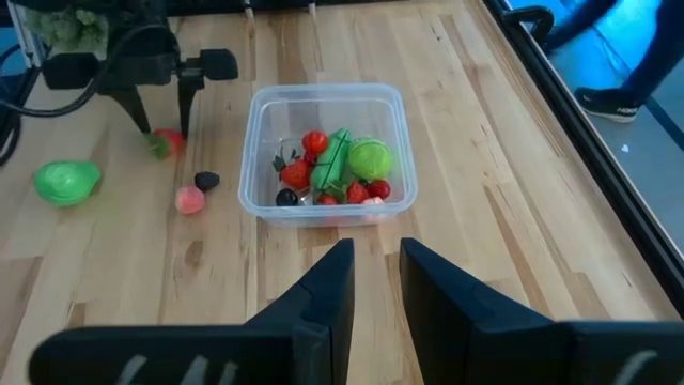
how wide the pea pod at pixel x=326, y=174 is, in centimetres?
3.0

Estimate the true distance between the dark berry at pixel x=285, y=198 and the pea pod at pixel x=326, y=174. I need it in centimetres.
5.2

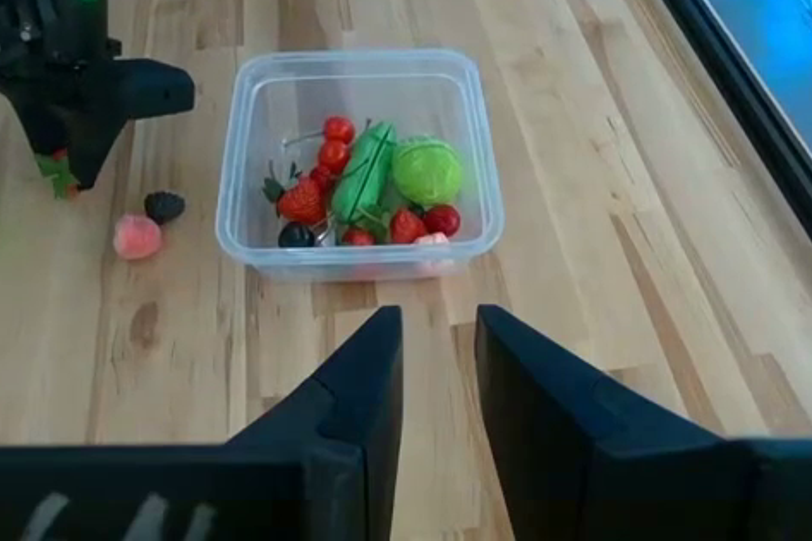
Estimate the true distance between the pea pod at pixel x=357, y=191 and the strawberry at pixel x=407, y=225. I need it in centimetres.
4.2

